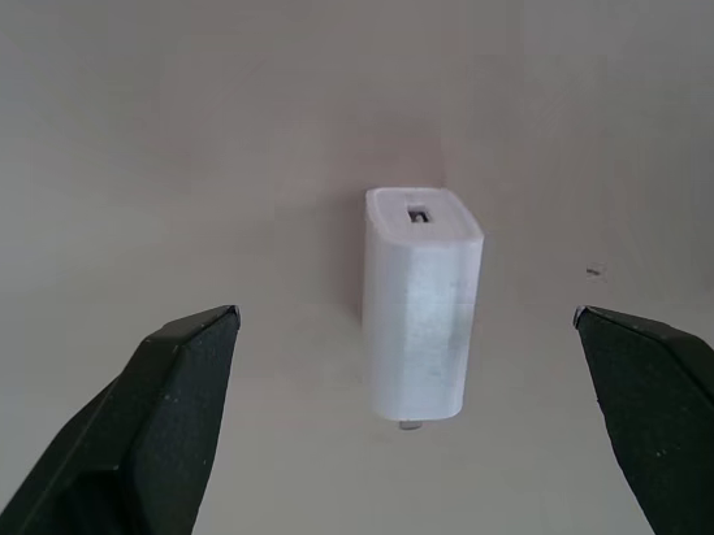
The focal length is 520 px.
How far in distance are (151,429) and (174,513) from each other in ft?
0.050

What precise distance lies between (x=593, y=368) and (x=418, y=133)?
72 millimetres

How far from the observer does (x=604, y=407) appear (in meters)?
0.093

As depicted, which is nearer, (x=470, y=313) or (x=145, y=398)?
(x=145, y=398)

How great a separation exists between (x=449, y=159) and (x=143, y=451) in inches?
4.17

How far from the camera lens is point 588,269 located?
0.153 m

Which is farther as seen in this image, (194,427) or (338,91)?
(338,91)

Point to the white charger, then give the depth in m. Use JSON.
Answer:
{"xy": [422, 312], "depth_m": 0.116}

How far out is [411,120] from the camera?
133mm

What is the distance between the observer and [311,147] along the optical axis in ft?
0.444

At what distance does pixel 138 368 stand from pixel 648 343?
7.5cm

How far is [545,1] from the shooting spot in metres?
0.122

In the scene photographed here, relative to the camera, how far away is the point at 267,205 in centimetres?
14.2

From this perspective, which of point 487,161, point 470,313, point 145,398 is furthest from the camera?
point 487,161

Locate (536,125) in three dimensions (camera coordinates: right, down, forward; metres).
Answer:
(0.047, -0.037, 0.135)

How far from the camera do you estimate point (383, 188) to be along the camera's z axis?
14.0 centimetres

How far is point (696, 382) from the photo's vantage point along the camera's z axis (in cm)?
6.8

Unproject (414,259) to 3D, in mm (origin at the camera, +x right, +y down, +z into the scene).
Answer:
(12, -2, 110)
